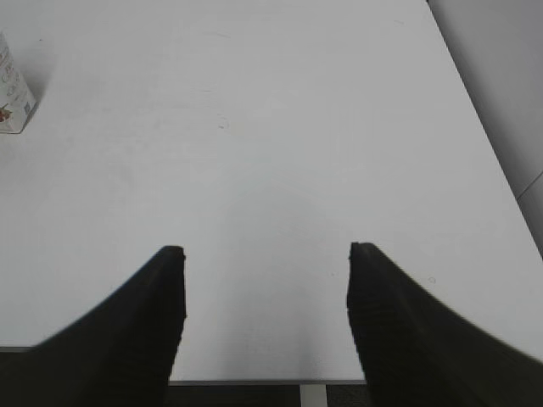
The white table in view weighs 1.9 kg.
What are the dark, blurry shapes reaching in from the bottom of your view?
Your gripper's fingers.
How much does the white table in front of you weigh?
The white table weighs 1.9 kg.
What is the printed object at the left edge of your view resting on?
It is resting on the white tabletop.
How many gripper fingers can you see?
Two.
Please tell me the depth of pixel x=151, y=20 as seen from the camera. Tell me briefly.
Around 579mm.
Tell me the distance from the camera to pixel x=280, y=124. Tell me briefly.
Somewhere near 484mm.
